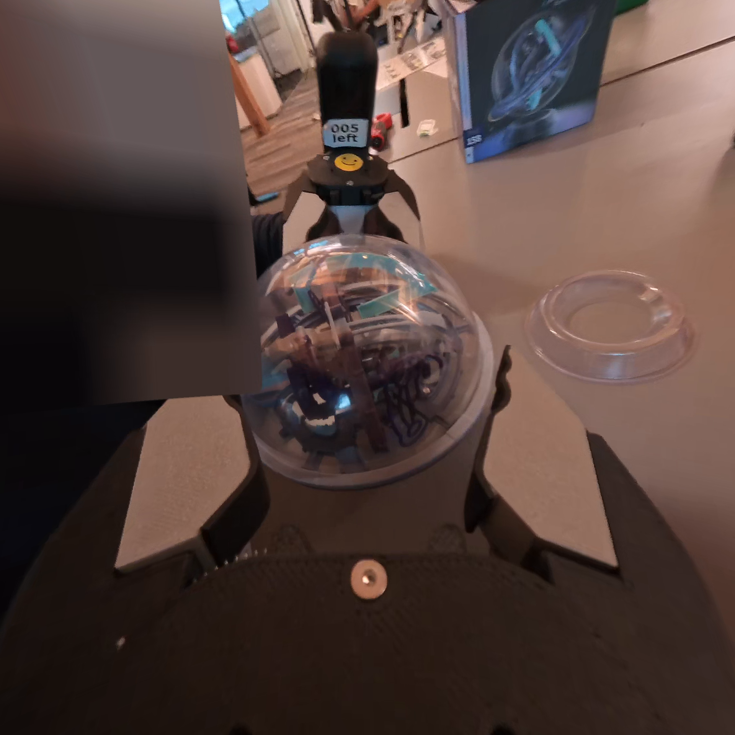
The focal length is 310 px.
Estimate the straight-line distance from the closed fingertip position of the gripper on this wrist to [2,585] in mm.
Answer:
355

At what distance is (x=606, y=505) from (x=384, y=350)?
9.4 centimetres

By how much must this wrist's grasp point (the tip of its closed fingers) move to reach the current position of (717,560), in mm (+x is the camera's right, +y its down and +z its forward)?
(179, 113, 5)

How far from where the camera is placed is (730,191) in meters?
0.287

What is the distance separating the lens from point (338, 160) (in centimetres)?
28.7

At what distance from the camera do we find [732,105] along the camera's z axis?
35.4cm

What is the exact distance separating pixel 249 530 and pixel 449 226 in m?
0.420

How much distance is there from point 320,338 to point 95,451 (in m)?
0.284

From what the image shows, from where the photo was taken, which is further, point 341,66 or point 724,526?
point 341,66

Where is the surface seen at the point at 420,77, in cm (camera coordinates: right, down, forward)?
(14.5, -78.7, 83.7)

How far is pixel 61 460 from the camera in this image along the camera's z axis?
262 mm

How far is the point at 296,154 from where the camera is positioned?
3.446 metres

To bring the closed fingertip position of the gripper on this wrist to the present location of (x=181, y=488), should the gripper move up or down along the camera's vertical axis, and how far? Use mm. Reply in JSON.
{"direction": "down", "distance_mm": 41}

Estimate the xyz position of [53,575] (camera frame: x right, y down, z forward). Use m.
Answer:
(-0.054, 0.036, 0.053)

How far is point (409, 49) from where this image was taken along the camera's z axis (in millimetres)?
1101

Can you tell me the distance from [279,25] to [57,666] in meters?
7.558

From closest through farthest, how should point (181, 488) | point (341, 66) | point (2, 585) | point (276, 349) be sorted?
point (181, 488) → point (276, 349) → point (341, 66) → point (2, 585)

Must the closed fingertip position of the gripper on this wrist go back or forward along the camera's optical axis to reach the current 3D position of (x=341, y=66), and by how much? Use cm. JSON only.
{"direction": "forward", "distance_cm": 6.7}

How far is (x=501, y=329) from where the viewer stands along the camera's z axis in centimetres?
28.2

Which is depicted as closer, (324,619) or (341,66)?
(324,619)

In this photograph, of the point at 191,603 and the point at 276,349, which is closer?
the point at 191,603

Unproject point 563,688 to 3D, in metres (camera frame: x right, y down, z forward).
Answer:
(0.025, 0.041, 0.040)

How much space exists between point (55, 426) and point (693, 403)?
474mm

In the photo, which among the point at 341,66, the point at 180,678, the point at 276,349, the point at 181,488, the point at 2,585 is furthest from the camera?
the point at 2,585

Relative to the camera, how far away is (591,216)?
328 millimetres

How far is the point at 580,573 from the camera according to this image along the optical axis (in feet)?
0.179

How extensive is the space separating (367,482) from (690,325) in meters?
0.267
